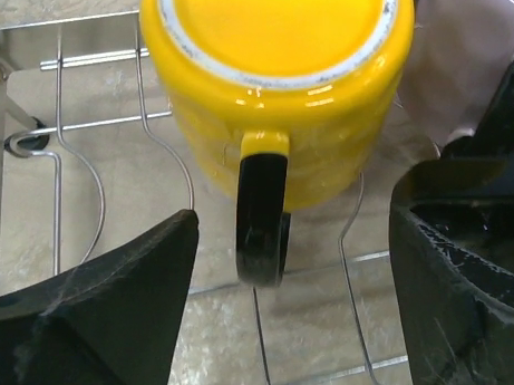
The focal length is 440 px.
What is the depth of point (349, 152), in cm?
14.4
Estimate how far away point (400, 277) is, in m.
0.126
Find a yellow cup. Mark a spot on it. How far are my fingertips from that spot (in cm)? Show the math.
Where the fingertips would meet: at (292, 218), depth ~ 14.8 cm
Yellow cup: at (278, 5), depth ~ 12.4 cm
Forward = object depth - fingertip depth = 12.4 - 14.8 = -2.4 cm
Right of the fingertips ~ -0.3 cm
Down from the fingertips ~ -6.5 cm
Total distance = sqrt(forward**2 + right**2 + down**2) = sqrt((-2.4)**2 + (-0.3)**2 + (-6.5)**2) = 6.9 cm
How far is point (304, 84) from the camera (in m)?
0.114
